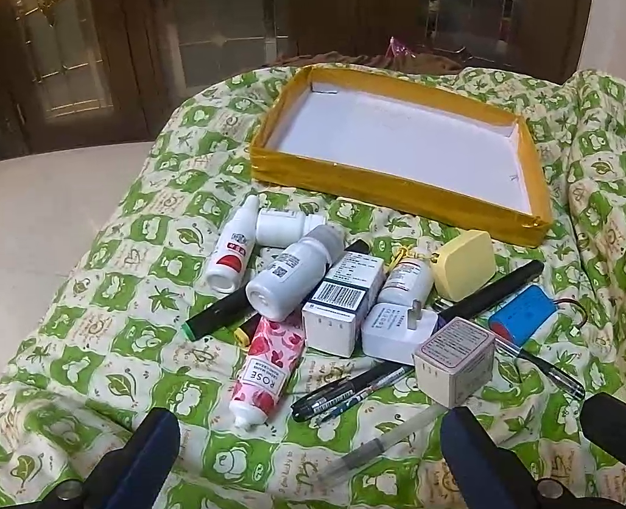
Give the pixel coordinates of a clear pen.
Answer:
[377, 446]

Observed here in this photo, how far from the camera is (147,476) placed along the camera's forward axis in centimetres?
7.6

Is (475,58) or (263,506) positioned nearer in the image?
(263,506)

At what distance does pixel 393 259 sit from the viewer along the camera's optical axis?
32.0cm

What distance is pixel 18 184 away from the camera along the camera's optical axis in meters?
1.379

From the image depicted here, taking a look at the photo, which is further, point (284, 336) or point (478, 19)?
point (478, 19)

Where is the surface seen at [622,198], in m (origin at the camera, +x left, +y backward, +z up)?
(-0.304, -0.277, 0.069)

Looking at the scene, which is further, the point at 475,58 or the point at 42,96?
the point at 42,96

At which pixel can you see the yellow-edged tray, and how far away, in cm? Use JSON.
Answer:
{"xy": [304, 169], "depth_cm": 36.1}

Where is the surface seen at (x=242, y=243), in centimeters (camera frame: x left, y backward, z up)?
(5.6, -29.8, 0.9)

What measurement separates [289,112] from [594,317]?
0.422 meters

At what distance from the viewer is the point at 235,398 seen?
0.697 feet

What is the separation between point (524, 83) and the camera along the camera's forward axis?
1.674 feet

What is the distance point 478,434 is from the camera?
87 millimetres

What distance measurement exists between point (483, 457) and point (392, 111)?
0.491 m

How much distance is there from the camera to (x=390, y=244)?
335 millimetres

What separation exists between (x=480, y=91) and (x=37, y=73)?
182.8 cm

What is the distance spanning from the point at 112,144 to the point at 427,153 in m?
1.574

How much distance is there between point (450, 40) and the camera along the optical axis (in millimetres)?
1046
